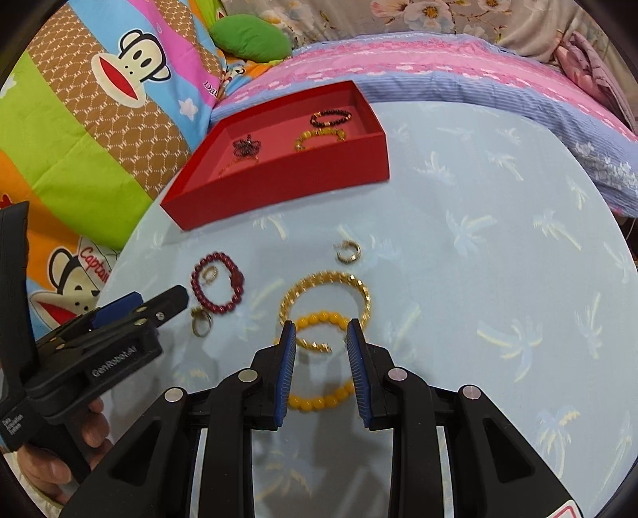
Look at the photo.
A string stretched from the surface at <331, 89> to the surface at <280, 182> would measure 24 cm.
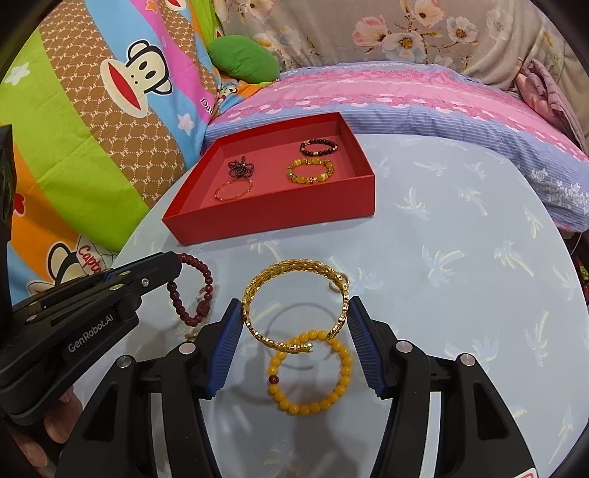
A string stretched from the surface at <274, 357> to the surface at <145, 312> would measure 17 cm.
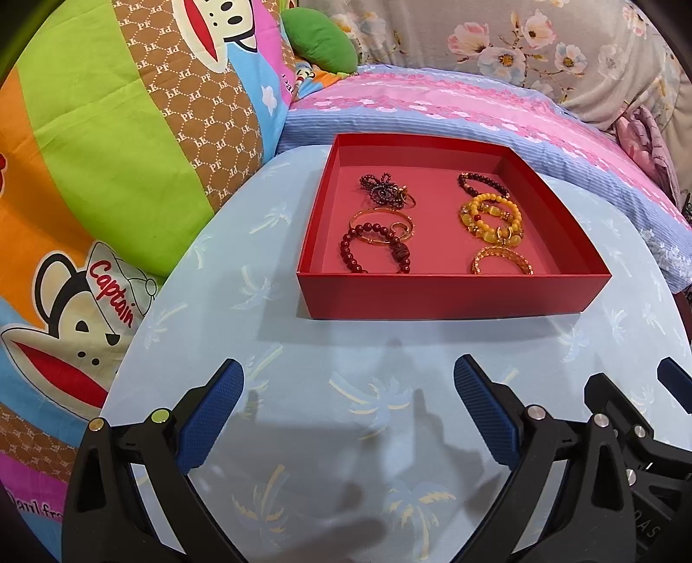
A string stretched from the surface at <302, 377> to the surface at <287, 69> would measure 60 cm.
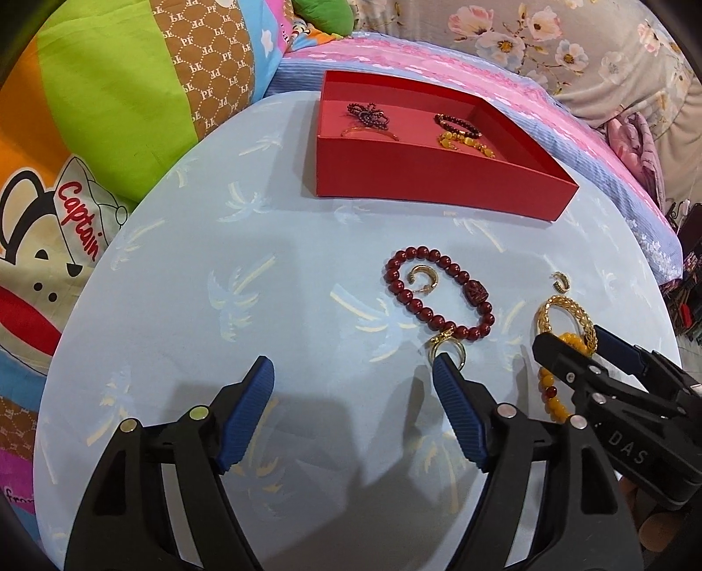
A string stretched from the surface at <320, 489> to the surface at <198, 218> would measure 18 cm.
